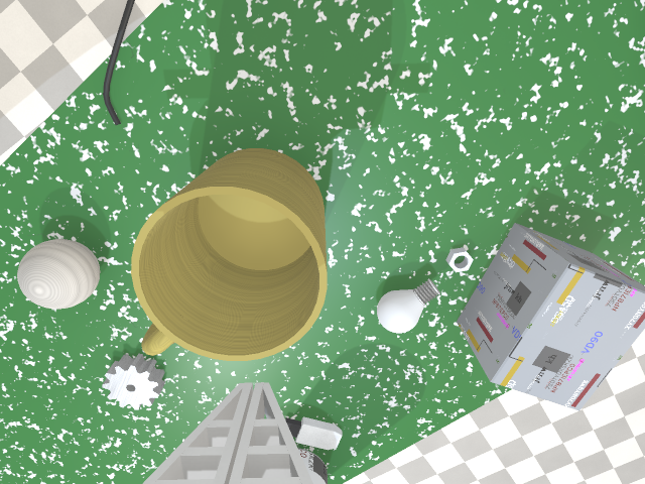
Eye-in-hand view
camera to the gear seen at <134, 381> distance pls
Answer in m. 0.272 m
The ball seen at <58, 273> from the box seen at <551, 318>, distance? Answer in m. 0.254 m
Quick one: depth of the nut seen at <463, 264>? Answer in m. 0.253 m
How far does the camera sit from the bulb seen at <404, 307>? Answer in m. 0.241 m
How far off is the plug seen at <314, 433> from the gear seen at <134, 381>? Answer in m. 0.130 m
Tell me the distance from the viewpoint to the plug seen at <314, 433>. Answer in m. 0.296 m
